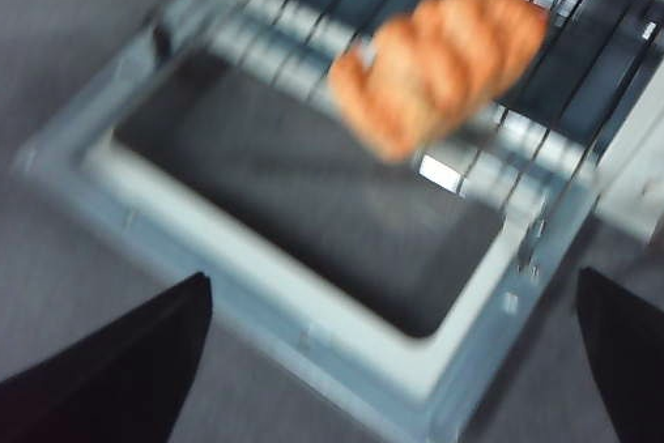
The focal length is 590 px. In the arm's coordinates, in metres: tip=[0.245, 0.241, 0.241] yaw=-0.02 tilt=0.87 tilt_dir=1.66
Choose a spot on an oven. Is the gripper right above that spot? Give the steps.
Oven: at (390, 281)
Going straight down, the gripper lands at: (438, 392)
Gap right in the picture ≈ -0.028 m
Gap up in the picture ≈ 0.061 m
Picture right, in the arm's axes = (cos(yaw), sin(yaw)) = (cos(-0.02), sin(-0.02)) = (1.000, -0.020)
Picture up, in the arm's axes = (-sin(yaw), cos(yaw)) = (0.020, 1.000)
Move = gap right * picture right + gap up * picture up = -0.028 * (1.000, -0.020) + 0.061 * (0.020, 1.000) = (-0.027, 0.062) m
New position = tip + move = (0.245, 0.241) + (-0.027, 0.062) = (0.218, 0.303) m
Distance to move = sqrt((-0.027)^2 + 0.062^2) = 0.068 m
Lined up (within 0.02 m)? 0.068 >= 0.02, so no
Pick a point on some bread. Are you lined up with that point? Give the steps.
Bread: at (448, 58)
Going straight down, the gripper lands at: (438, 392)
Gap right in the picture ≈ 0.013 m
Gap up in the picture ≈ 0.123 m
Picture right, in the arm's axes = (cos(yaw), sin(yaw)) = (cos(-0.02), sin(-0.02)) = (1.000, -0.020)
Picture up, in the arm's axes = (-sin(yaw), cos(yaw)) = (0.020, 1.000)
Move = gap right * picture right + gap up * picture up = 0.013 * (1.000, -0.020) + 0.123 * (0.020, 1.000) = (0.015, 0.123) m
New position = tip + move = (0.245, 0.241) + (0.015, 0.123) = (0.260, 0.364) m
Distance to move = sqrt(0.015^2 + 0.123^2) = 0.124 m
Lined up (within 0.02 m)? 0.124 >= 0.02, so no
